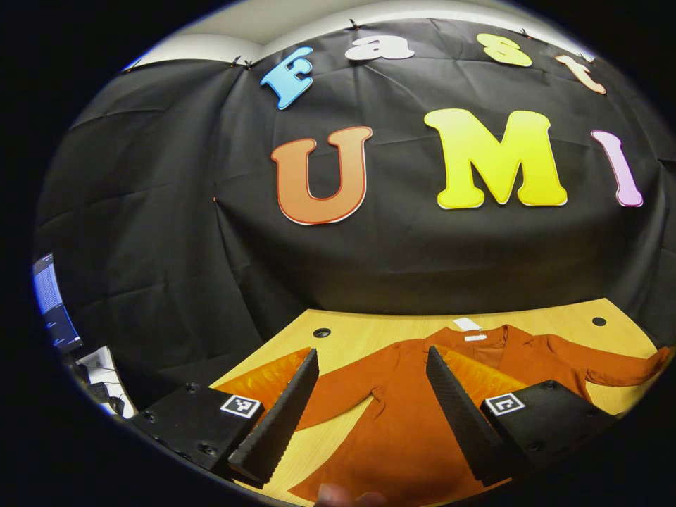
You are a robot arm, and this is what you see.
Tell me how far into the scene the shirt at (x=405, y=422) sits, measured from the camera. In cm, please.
It's 25.5 centimeters away.

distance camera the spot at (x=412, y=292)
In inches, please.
Around 23.5 inches.

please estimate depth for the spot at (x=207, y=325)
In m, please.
Estimated at 0.714 meters.

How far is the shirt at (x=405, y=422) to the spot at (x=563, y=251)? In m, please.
Around 0.578 meters.

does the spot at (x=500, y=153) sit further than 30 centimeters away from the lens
Yes

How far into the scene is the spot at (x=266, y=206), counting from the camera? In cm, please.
Roughly 69.9 centimeters from the viewpoint.

